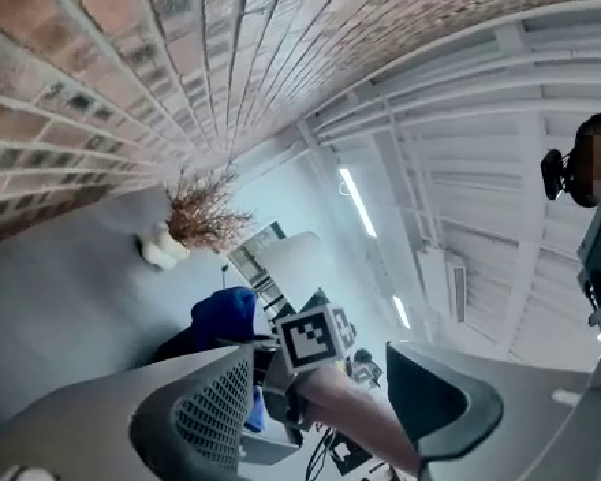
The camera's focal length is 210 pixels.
range to the blue cloth at (230,310) (m)	0.271
range to the surface at (443,342) (m)	3.643
range to the surface at (183,216) (m)	0.395
range to the surface at (215,302) (m)	0.286
range to the surface at (413,354) (m)	0.085
